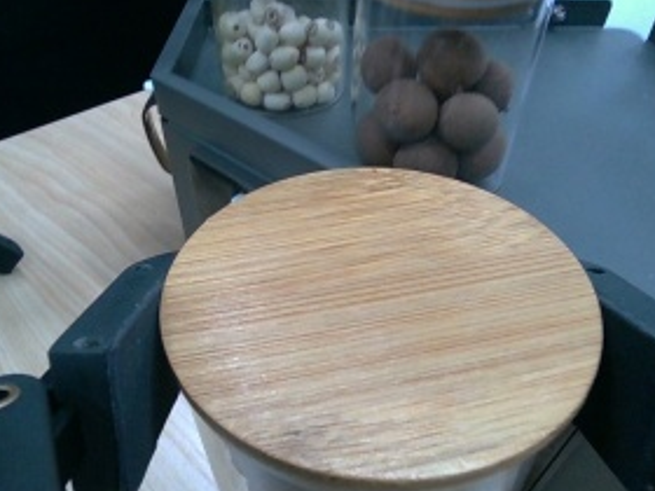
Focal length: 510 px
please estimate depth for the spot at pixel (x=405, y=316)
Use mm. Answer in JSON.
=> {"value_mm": 59}
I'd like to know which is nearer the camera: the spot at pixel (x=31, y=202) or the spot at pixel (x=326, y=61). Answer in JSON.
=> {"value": "spot at pixel (x=326, y=61)"}
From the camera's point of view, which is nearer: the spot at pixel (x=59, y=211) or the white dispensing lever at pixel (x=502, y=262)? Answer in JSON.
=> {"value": null}
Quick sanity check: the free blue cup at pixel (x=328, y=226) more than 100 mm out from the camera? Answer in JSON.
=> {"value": null}
